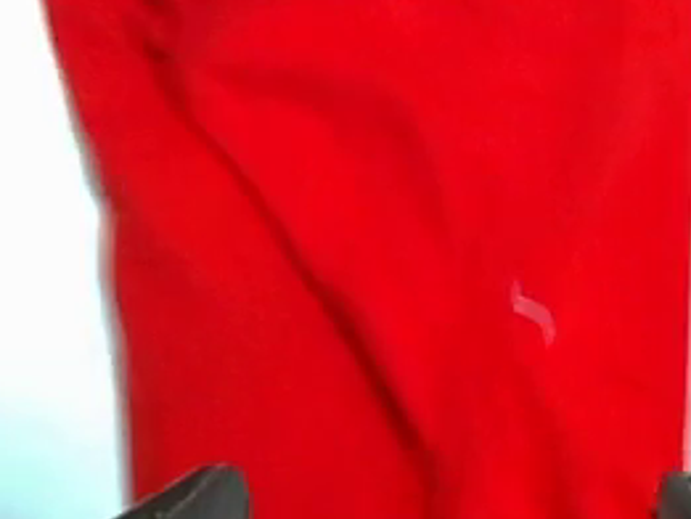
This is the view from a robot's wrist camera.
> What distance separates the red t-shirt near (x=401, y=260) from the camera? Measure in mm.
approx. 346 mm
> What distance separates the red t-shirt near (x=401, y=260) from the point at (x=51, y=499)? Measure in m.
approx. 0.130 m
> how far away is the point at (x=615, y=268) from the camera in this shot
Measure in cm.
approx. 38.4 cm
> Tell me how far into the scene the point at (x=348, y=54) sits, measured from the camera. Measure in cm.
approx. 34.0 cm
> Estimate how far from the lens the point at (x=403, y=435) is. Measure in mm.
approx. 348 mm
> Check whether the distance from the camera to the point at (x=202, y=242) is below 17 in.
yes
